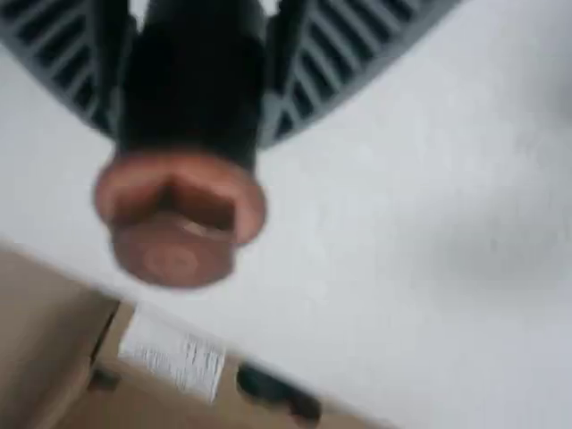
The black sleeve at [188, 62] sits 10.1 cm from the camera.
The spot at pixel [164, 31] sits 10.6 cm from the camera.
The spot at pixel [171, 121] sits 9.5 cm from the camera.
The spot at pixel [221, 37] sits 10.7 cm from the camera.
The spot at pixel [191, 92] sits 9.8 cm from the camera.
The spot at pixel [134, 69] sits 10.4 cm from the camera.
